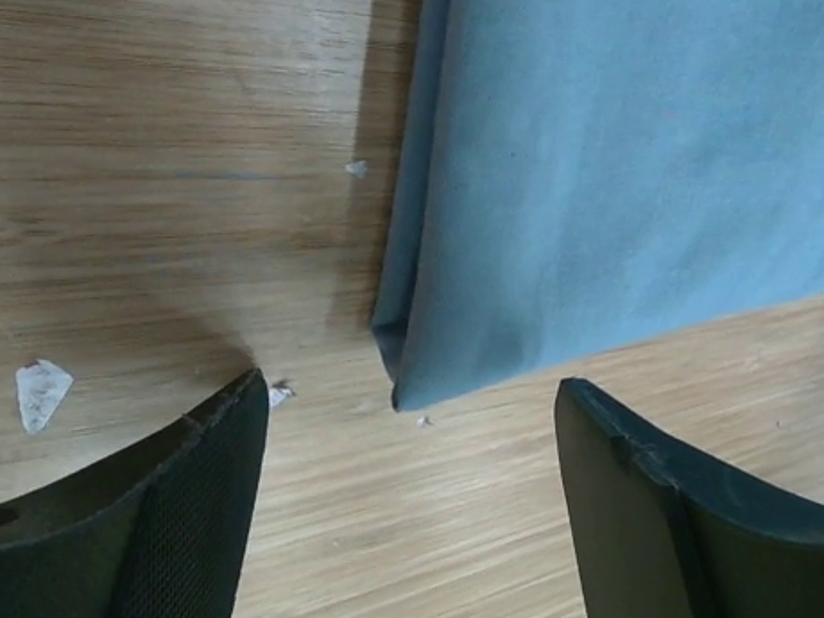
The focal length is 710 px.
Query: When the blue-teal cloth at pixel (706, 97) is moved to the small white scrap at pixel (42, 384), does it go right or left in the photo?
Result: left
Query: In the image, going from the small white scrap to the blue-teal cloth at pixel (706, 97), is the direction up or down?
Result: up
